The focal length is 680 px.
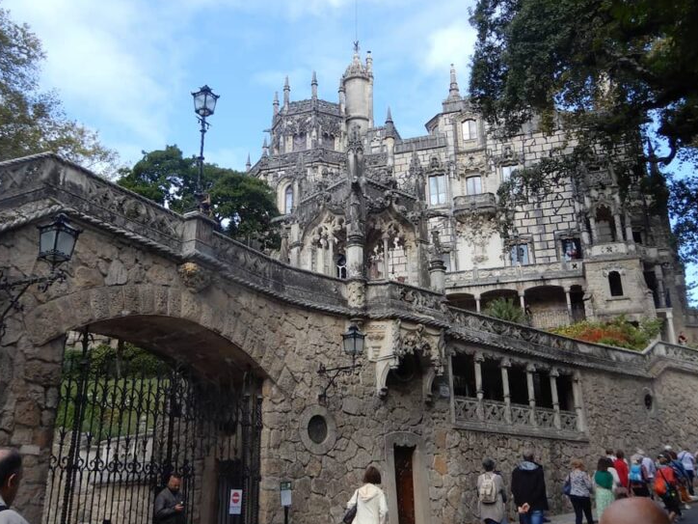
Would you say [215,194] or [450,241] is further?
[450,241]

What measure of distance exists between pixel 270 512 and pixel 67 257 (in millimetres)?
6329

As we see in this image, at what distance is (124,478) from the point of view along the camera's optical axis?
55.5 ft

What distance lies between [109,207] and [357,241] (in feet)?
23.2

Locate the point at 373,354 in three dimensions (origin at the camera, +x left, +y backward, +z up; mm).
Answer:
(-540, -15068, -2030)

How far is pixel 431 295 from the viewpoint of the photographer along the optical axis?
1658cm

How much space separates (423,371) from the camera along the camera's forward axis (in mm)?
16080

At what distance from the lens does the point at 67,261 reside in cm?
904

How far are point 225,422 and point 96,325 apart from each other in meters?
2.92

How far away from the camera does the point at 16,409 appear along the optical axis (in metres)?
9.02

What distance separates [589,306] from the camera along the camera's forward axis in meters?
39.3

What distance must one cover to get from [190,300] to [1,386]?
3435mm

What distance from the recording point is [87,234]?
10.3 meters

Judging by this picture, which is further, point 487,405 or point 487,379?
point 487,379

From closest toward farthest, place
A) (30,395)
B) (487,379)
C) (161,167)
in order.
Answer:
1. (30,395)
2. (487,379)
3. (161,167)

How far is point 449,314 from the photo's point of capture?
702 inches

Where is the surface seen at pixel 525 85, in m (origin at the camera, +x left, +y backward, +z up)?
(-4.32, -16.36, 4.32)

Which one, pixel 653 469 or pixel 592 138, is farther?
pixel 592 138

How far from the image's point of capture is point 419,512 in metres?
15.3

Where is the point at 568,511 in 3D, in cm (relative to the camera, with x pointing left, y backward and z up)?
(-605, -1916, -687)

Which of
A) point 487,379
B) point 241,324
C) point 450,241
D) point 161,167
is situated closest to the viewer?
point 241,324

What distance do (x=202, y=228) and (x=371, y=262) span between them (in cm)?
895

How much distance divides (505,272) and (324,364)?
29.6m
